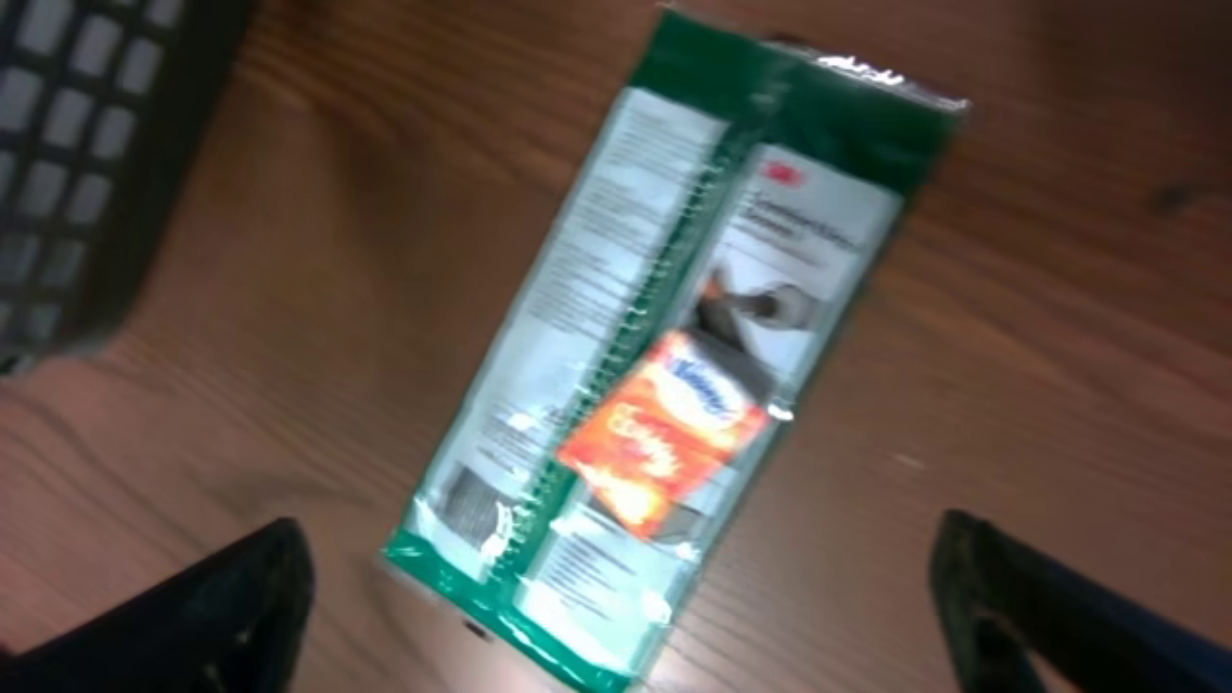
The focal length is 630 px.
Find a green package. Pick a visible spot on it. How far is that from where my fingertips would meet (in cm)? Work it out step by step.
Where the fingertips would meet: pixel (608, 572), depth ~ 9.5 cm
Green package: pixel (772, 143), depth ~ 27.3 cm
Forward = object depth - fingertip depth = 27.3 - 9.5 = 17.8 cm
Right of the fingertips ~ 7.1 cm
Down from the fingertips ~ -12.2 cm
Distance = sqrt(forward**2 + right**2 + down**2) = sqrt(17.8**2 + 7.1**2 + (-12.2)**2) = 22.7 cm
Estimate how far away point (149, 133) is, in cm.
32.9
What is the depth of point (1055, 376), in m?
0.251
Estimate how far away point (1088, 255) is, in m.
0.250
